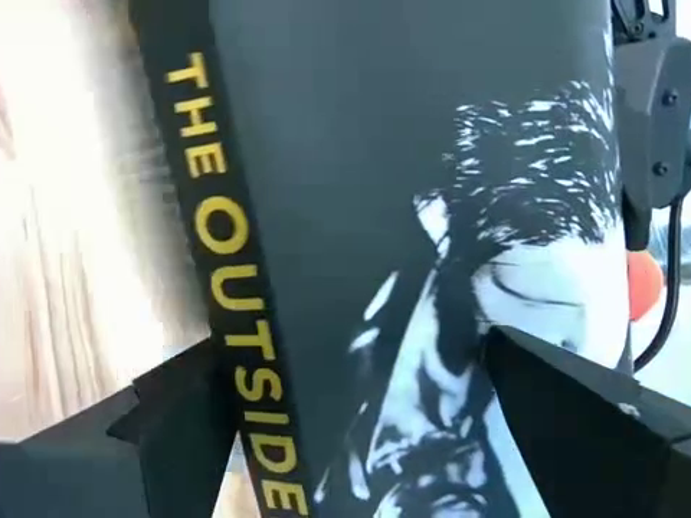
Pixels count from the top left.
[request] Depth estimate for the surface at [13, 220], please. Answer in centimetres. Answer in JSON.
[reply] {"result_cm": 25.0}
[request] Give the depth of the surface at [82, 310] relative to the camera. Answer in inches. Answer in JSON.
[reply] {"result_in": 11.0}
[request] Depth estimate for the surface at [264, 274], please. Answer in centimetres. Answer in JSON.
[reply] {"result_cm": 8.4}
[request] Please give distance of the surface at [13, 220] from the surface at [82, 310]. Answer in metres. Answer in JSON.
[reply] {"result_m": 0.064}
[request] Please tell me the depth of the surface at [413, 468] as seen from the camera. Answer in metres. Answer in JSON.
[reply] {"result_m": 0.100}
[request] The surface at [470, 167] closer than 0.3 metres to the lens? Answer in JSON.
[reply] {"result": true}
